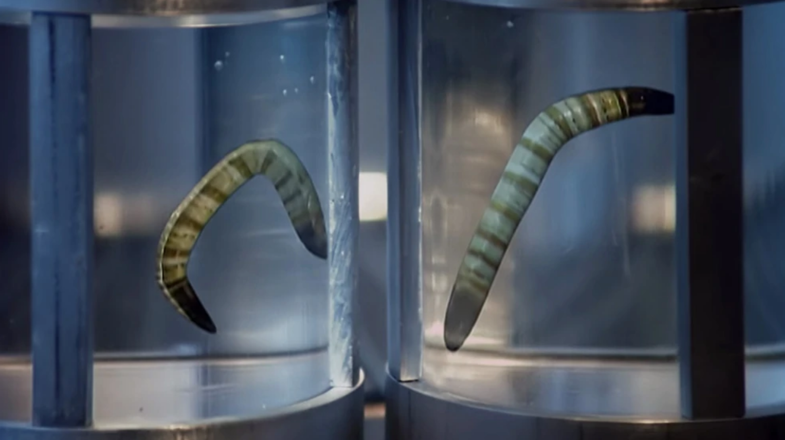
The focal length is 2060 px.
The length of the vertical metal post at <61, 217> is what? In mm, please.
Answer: close to 200 millimeters
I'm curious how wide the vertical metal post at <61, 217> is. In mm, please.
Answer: I'd estimate 28 millimeters.
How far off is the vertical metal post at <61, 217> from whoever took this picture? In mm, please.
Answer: About 1010 millimeters.
